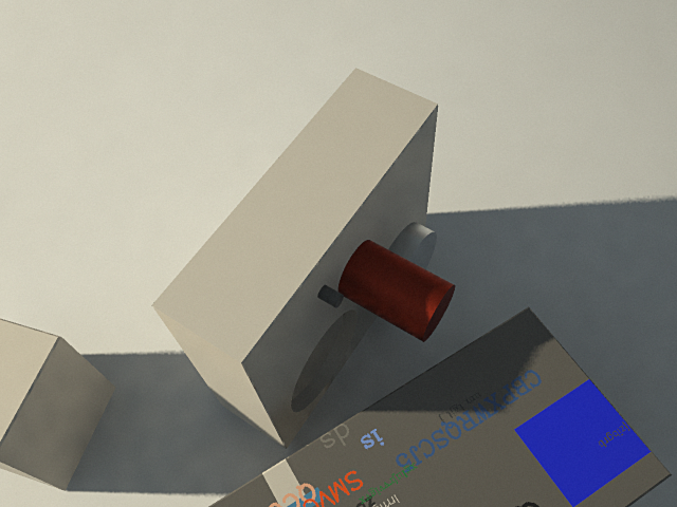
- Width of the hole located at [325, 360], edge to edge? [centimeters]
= 5.4
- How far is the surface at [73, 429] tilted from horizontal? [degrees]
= 90
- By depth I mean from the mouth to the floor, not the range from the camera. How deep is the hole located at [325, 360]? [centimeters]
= 0.7
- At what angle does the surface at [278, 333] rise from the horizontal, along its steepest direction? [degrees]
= 90
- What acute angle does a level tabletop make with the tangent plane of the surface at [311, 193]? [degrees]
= 0
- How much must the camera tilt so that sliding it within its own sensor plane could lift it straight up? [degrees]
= 60
